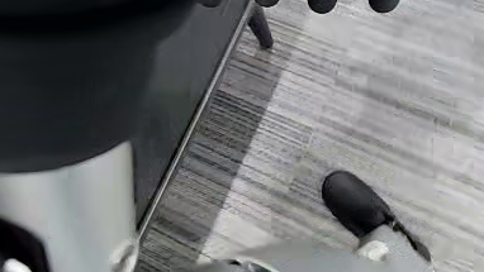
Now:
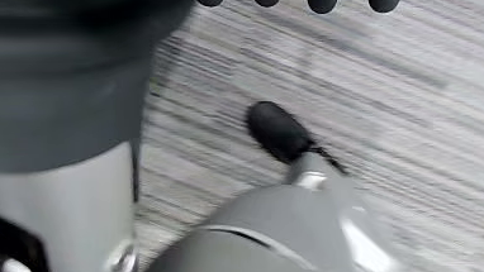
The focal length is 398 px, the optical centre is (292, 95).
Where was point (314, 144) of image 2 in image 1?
[393, 220]
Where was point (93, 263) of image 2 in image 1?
on the gripper
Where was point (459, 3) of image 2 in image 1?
out of view
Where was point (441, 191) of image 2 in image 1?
out of view
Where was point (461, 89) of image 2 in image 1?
out of view
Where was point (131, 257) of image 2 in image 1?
on the gripper
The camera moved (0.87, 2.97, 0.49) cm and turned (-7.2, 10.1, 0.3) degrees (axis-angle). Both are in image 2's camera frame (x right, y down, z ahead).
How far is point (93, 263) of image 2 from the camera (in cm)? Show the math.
In image 1: it moves with the camera, so can't triangulate
Depth ≈ 7.8 cm
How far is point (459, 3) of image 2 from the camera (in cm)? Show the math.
In image 1: out of view, so can't triangulate
Depth ≈ 65.1 cm
